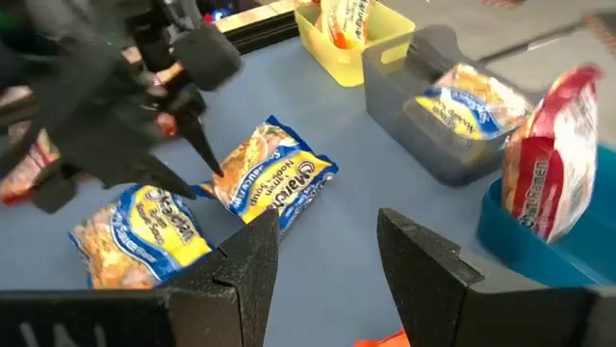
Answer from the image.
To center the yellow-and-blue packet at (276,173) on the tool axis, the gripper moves 1.7 inches to the left and 2.4 inches down.
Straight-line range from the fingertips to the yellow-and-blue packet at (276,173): 8.8 inches.
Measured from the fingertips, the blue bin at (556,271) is 8.3 inches away.
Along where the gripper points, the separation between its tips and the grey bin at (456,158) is 7.9 inches.
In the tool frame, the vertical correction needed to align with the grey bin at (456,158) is 1.6 inches down.
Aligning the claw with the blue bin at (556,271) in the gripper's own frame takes 6.7 inches to the right and 3.5 inches down.
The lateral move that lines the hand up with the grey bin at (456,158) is 5.5 inches to the right.
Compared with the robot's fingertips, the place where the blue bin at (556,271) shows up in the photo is lower.
